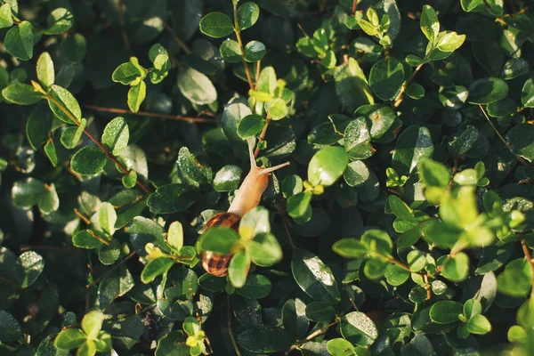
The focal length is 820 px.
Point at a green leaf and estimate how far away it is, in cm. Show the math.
Position in the image: (314, 277)
Edges: (293, 249), (335, 302)
Size in pixels = sqrt((335 - 293)^2 + (302 - 249)^2) = 68 px
Actual size ≈ 2.9 cm
Distance from the camera = focal length * actual size / size in pixels = 820 * 2.9 / 68 = 35.0 cm
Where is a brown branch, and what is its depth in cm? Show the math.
Position in the image: (149, 114)
Edges: (82, 105), (214, 121)
Size in pixels = sqrt((214 - 82)^2 + (121 - 105)^2) = 133 px
Actual size ≈ 6.5 cm
Distance from the camera = focal length * actual size / size in pixels = 820 * 6.5 / 133 = 40.1 cm
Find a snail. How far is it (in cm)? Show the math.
Position in the image: (238, 210)
Edges: (209, 272), (252, 139)
Size in pixels = sqrt((252 - 209)^2 + (272 - 139)^2) = 140 px
Actual size ≈ 6.2 cm
Distance from the camera = focal length * actual size / size in pixels = 820 * 6.2 / 140 = 36.3 cm
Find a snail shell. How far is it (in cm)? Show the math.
Position in the image: (219, 259)
Edges: (214, 275), (226, 212)
Size in pixels = sqrt((226 - 214)^2 + (275 - 212)^2) = 64 px
Actual size ≈ 2.7 cm
Distance from the camera = focal length * actual size / size in pixels = 820 * 2.7 / 64 = 34.6 cm
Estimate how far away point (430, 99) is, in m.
0.37
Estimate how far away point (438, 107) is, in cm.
37.2
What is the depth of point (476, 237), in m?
0.29
